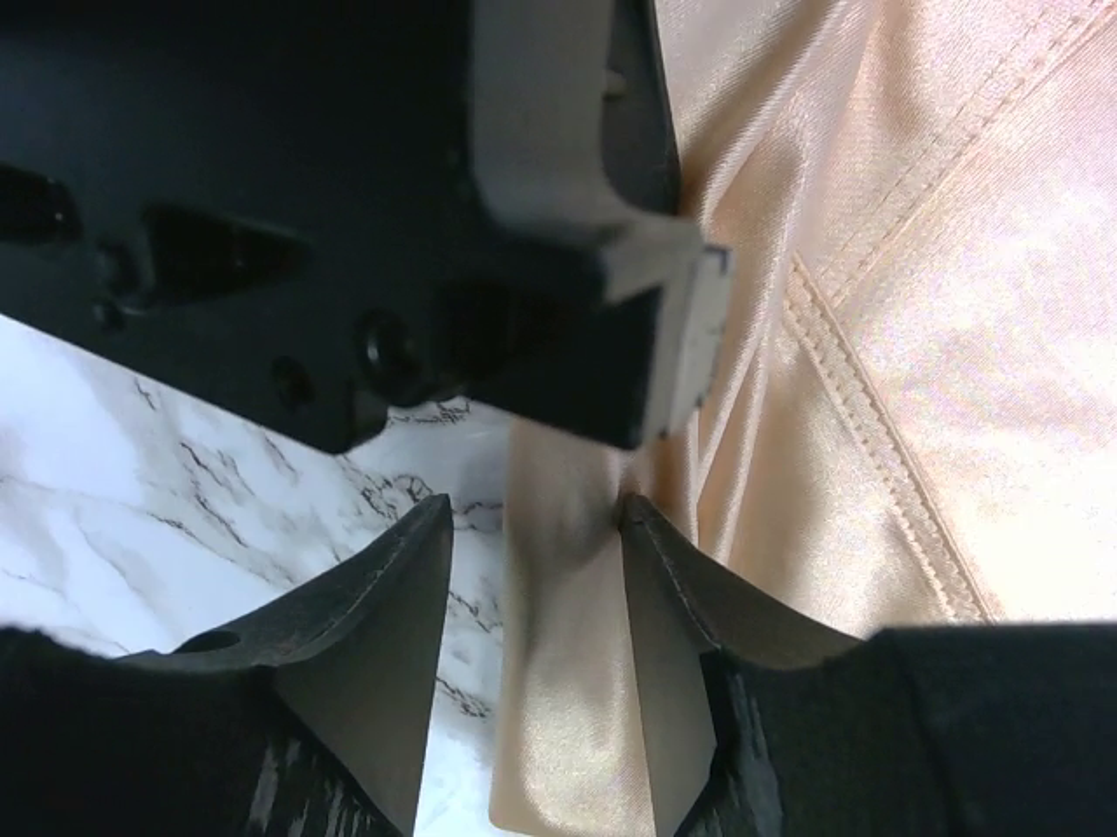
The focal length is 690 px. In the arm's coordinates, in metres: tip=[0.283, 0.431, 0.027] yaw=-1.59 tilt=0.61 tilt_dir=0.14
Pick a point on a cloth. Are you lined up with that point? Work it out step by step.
Cloth: at (897, 454)
Going straight down, the gripper lands at: (537, 505)
Gap right in the image ~ 0.077 m
Gap up in the image ~ 0.013 m
Image right, in the arm's axes = (cos(yaw), sin(yaw)) = (cos(-1.59), sin(-1.59)) = (-0.019, -1.000)
Image up, in the arm's axes = (-sin(yaw), cos(yaw)) = (1.000, -0.019)
Move = gap right * image right + gap up * image up = 0.077 * (-0.019, -1.000) + 0.013 * (1.000, -0.019) = (0.012, -0.077) m
New position = tip + move = (0.283, 0.431) + (0.012, -0.077) = (0.295, 0.354) m
Distance to move = sqrt(0.012**2 + (-0.077)**2) = 0.078 m
Lined up (within 0.02 m)? 0.078 >= 0.02, so no
